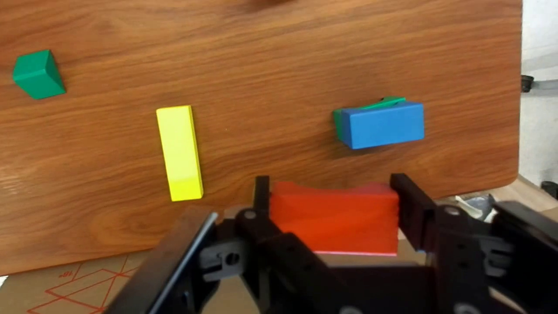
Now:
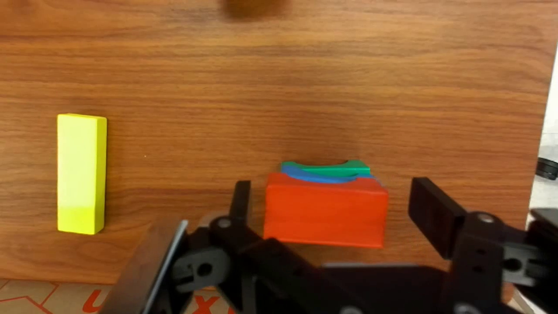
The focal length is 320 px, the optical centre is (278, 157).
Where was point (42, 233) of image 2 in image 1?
[155, 208]
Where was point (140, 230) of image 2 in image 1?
[232, 188]
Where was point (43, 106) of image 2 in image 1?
[137, 106]
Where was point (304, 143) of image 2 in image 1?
[348, 91]
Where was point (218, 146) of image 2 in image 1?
[282, 108]
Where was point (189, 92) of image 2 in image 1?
[252, 71]
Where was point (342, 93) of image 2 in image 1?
[371, 46]
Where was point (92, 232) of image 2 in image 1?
[199, 196]
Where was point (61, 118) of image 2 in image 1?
[159, 112]
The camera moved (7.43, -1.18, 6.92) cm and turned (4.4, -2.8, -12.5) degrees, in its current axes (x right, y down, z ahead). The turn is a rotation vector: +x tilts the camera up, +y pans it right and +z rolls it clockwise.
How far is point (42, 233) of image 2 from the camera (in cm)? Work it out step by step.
Match in image 1: (155, 208)
Lens distortion: small
Without the rotation = (155, 208) rotated by (-4.4, 2.8, 12.5) degrees = (161, 206)
Disparity in x = 161 - 42 = 119 px
Pixels from centre = 161 - 278 = -117 px
Depth = (focal length · move right - pixels from centre · move ahead) / disparity = (320 · 7.43 - (-117) · 6.92) / 119 = (2377.6 - (-809.64)) / 119 = 3187.24 / 119 = 26.8 cm
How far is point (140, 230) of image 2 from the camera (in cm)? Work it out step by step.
Match in image 1: (232, 188)
Lens distortion: small
Without the rotation = (232, 188) rotated by (-4.4, 2.8, 12.5) degrees = (239, 203)
Disparity in x = 239 - 140 = 99 px
Pixels from centre = 239 - 278 = -39 px
Depth = (focal length · move right - pixels from centre · move ahead) / disparity = (320 · 7.43 - (-39) · 6.92) / 99 = (2377.6 - (-269.88)) / 99 = 2647.48 / 99 = 26.7 cm
